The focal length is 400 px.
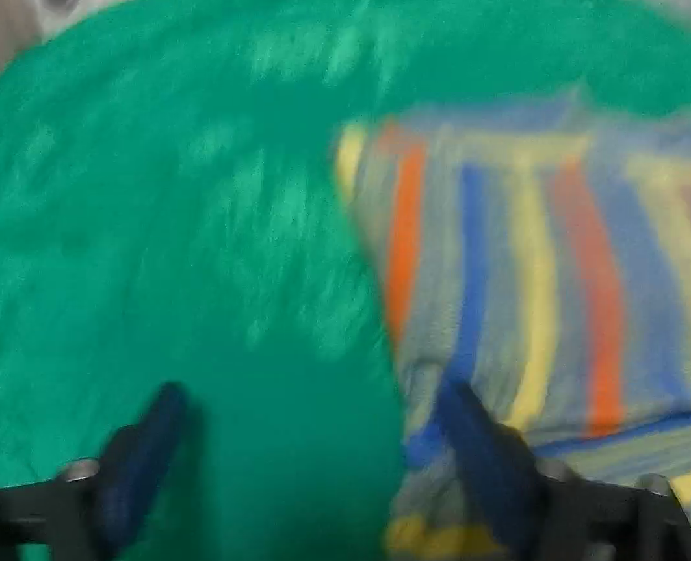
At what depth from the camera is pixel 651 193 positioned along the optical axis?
15.7 centimetres

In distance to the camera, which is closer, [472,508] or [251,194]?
[472,508]

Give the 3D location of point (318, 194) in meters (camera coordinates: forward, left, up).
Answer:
(0.170, 0.011, 0.037)

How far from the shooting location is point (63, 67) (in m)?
0.367

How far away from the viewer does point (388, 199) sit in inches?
6.38

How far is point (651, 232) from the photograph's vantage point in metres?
0.142

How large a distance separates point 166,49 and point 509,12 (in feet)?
1.125

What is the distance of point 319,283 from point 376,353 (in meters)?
0.034

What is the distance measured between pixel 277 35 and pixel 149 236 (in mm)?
230

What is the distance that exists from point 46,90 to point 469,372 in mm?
497

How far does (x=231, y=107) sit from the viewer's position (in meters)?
0.224

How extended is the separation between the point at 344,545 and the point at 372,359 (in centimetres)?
5.8

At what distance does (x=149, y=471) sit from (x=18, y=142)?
0.346 metres

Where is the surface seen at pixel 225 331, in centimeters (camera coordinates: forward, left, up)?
(13.5, 4.1, -1.8)

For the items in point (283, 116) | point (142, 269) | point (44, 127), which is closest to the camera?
point (142, 269)

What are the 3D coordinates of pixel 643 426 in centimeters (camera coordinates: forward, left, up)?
(9.6, -9.6, -4.5)

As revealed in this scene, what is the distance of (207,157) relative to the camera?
195 millimetres

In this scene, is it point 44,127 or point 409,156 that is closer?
point 409,156

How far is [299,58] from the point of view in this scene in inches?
10.18

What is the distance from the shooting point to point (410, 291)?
0.135 metres

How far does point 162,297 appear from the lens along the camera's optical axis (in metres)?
0.145

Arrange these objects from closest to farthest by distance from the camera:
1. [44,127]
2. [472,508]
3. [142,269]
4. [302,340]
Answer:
[472,508]
[302,340]
[142,269]
[44,127]

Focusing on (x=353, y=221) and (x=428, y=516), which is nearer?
(x=428, y=516)
